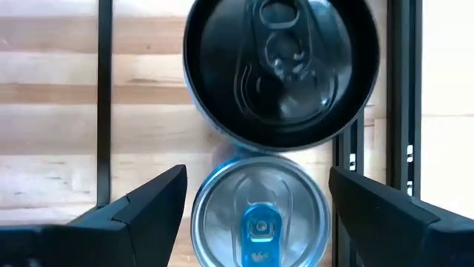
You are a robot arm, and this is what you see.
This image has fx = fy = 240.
Work out how far left or right the black frame rail located at 407,124 is from the claw. Answer in centimetres. A rough figure will do. Number only. Positive means left. -> -14
Ignoring left-right and up-down, how far ahead of the fingers along the approach axis is the black frame rail located at 407,124? Answer in centimetres. A rough figure will do. Number only. -> 12
